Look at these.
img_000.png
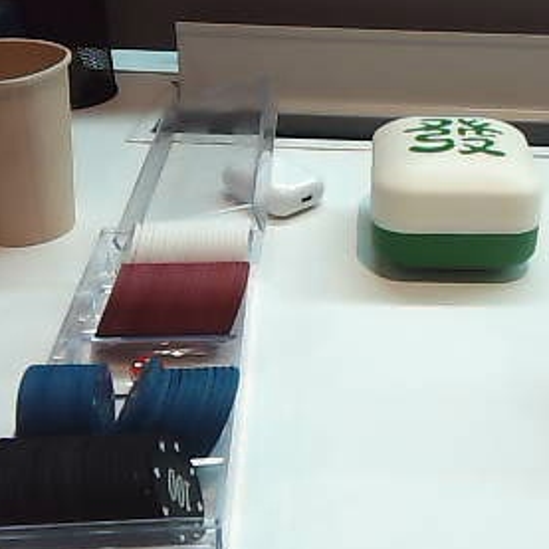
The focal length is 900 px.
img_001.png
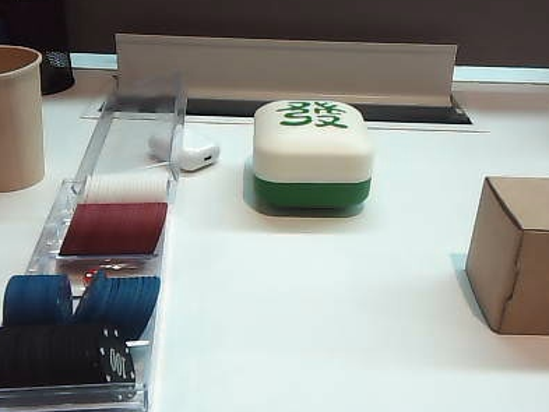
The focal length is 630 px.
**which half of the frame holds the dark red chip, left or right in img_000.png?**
Left

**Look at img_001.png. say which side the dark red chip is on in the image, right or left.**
Left

